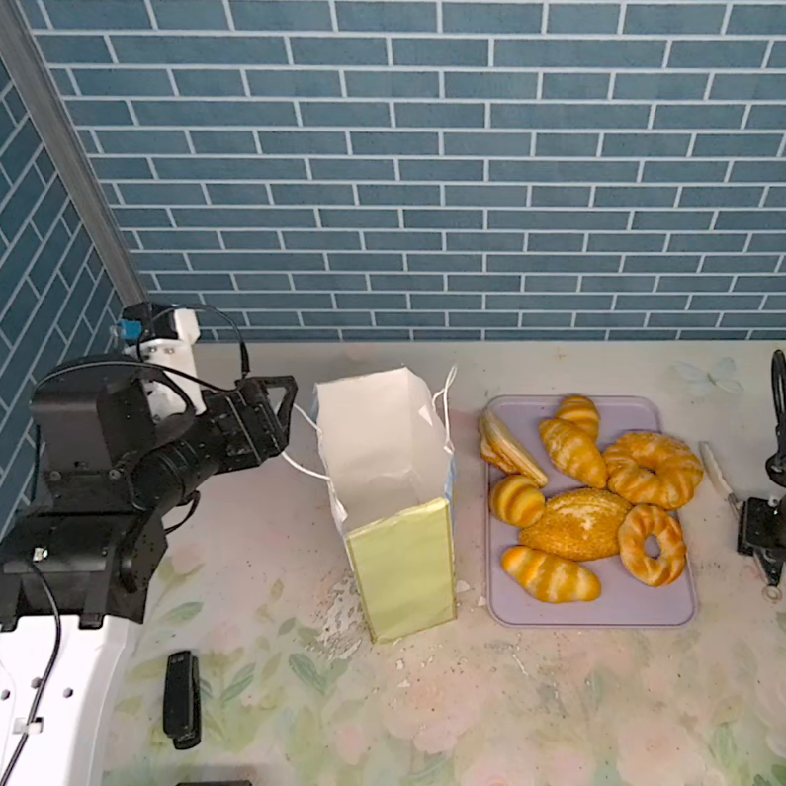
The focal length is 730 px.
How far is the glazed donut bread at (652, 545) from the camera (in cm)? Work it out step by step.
Edge pixels: (633, 508), (671, 582)
Physical size: about 10.6 cm
Size in the image = sqrt((671 - 633)^2 + (582 - 508)^2) = 83 px
Distance = focal length * physical size / size in the image = 730 * 10.6 / 83 = 93.2 cm
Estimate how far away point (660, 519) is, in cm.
97.5
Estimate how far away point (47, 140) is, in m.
0.967
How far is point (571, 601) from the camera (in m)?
0.921
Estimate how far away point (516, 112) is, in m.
0.966
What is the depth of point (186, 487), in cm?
54.8
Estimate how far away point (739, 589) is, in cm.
95.8
